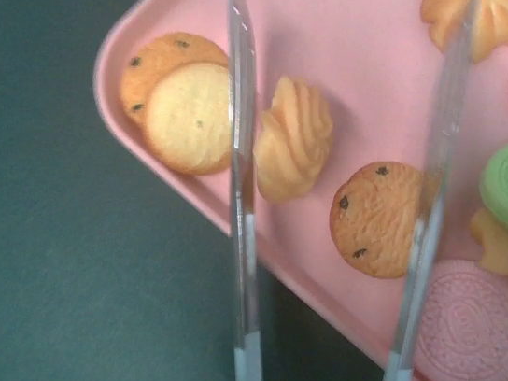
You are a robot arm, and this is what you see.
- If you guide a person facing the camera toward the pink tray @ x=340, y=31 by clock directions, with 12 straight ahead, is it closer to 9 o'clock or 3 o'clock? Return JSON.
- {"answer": "9 o'clock"}
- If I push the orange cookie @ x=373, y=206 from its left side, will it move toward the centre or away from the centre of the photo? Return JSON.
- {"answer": "away from the centre"}
